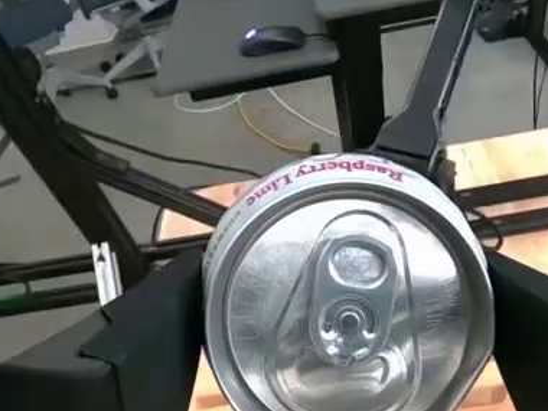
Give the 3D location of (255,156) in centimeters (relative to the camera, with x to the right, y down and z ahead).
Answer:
(-7.5, -22.3, 211.9)

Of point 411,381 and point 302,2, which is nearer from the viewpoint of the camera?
point 411,381

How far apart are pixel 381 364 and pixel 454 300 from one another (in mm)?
19

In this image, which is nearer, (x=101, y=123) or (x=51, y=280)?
(x=51, y=280)

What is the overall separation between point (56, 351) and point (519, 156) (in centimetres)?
69.9

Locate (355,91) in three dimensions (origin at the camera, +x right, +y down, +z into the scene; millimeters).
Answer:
(163, -225, 907)

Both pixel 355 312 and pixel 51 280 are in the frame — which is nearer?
pixel 355 312

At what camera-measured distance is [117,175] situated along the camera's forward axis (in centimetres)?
49.1

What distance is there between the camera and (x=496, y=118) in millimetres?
1934

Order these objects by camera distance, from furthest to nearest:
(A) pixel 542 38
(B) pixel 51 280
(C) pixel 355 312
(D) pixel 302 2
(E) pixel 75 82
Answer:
(E) pixel 75 82, (A) pixel 542 38, (D) pixel 302 2, (B) pixel 51 280, (C) pixel 355 312

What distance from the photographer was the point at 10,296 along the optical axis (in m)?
0.662

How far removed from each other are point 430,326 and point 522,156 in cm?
64.8

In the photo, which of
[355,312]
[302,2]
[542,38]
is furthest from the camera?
[542,38]

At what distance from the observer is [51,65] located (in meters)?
3.081

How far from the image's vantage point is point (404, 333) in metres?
0.089

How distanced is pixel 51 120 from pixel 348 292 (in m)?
0.427

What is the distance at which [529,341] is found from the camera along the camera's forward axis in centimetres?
8.2

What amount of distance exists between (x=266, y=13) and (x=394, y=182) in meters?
1.020

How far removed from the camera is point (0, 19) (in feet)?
8.652

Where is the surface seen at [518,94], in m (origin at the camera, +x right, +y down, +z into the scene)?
(1.114, -0.504, 2.020)

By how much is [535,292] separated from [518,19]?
276.9cm

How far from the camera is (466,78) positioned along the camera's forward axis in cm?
218.2

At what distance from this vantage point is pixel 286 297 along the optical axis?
0.296 ft
